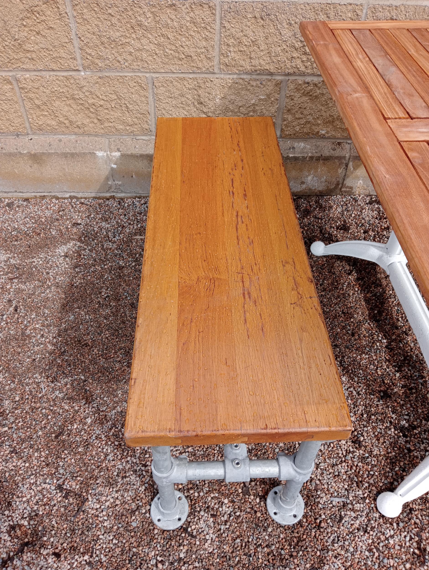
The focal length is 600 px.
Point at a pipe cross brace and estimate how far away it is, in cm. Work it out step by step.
Pixel: (233, 468)
Edges: (152, 471), (313, 466)
Apparent span = sqrt((313 - 152)**2 + (471 - 466)**2) = 161 px
True span ~ 29.0 cm
Distance = focal length * true span / apparent span = 600 * 29.0 / 161 = 108.1 cm
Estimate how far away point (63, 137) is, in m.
1.767
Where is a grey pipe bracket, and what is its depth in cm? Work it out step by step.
Pixel: (236, 463)
Edges: (234, 443), (238, 481)
Apparent span = sqrt((238 - 234)**2 + (481 - 443)**2) = 38 px
True span ~ 6.9 cm
Distance = focal length * true span / apparent span = 600 * 6.9 / 38 = 108.9 cm
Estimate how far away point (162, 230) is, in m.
1.154
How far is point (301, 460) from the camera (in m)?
1.050
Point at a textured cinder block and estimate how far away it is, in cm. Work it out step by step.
Pixel: (86, 104)
Edges: (23, 99), (147, 107)
Apparent span = sqrt((147 - 23)**2 + (107 - 99)**2) = 124 px
True span ~ 35.2 cm
Distance = focal length * true span / apparent span = 600 * 35.2 / 124 = 170.3 cm
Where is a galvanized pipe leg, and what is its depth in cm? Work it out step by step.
Pixel: (290, 491)
Edges: (278, 522), (313, 441)
Apparent span = sqrt((313 - 278)**2 + (522 - 441)**2) = 88 px
True span ~ 17.1 cm
Distance = focal length * true span / apparent span = 600 * 17.1 / 88 = 116.6 cm
